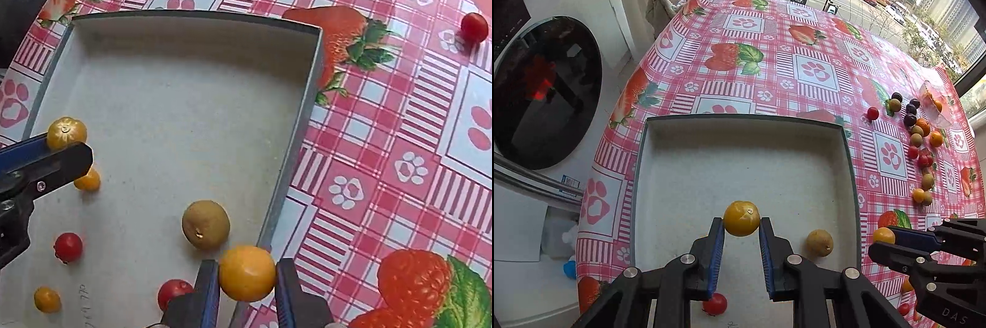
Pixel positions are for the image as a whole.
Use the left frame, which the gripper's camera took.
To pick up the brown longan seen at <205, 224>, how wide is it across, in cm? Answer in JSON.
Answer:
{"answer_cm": 3}
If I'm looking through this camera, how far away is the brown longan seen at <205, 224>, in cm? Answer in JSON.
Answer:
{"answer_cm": 17}
